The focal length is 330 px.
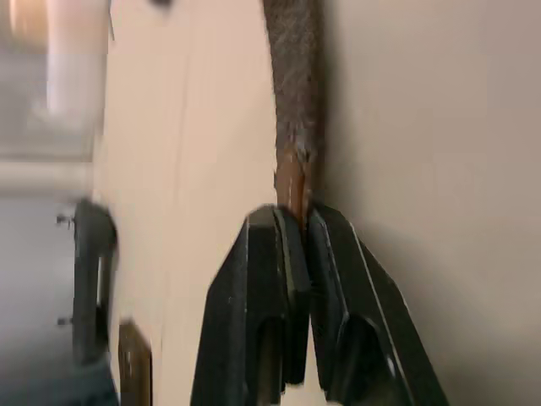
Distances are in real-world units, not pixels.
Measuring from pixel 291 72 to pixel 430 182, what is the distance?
46 millimetres

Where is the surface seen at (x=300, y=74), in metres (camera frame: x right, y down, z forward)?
(0.008, -0.034, 0.088)

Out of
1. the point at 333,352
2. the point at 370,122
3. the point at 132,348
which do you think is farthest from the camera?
the point at 132,348

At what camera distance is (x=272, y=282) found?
62 millimetres

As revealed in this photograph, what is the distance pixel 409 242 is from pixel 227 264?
1.67 inches

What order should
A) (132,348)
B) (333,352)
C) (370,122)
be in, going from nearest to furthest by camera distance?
(333,352)
(370,122)
(132,348)

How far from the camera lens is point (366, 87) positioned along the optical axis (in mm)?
87

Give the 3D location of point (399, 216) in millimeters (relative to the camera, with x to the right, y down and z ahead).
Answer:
(31, 4, 80)

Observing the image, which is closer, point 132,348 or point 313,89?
point 313,89

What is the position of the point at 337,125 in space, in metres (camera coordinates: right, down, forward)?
(0.019, -0.022, 0.094)

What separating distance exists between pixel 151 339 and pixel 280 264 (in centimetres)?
23.4

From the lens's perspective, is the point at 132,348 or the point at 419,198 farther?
the point at 132,348

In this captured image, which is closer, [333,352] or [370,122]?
[333,352]

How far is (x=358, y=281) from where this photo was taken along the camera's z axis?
0.207ft

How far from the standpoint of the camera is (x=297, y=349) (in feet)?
0.21

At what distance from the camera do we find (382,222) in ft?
0.27

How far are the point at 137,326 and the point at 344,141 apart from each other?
27.3cm

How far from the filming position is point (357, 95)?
3.49 inches

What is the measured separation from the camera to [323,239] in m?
0.07

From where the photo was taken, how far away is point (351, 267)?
65 millimetres

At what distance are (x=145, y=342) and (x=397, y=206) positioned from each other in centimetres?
25.5

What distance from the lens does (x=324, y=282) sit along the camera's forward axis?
0.218 feet
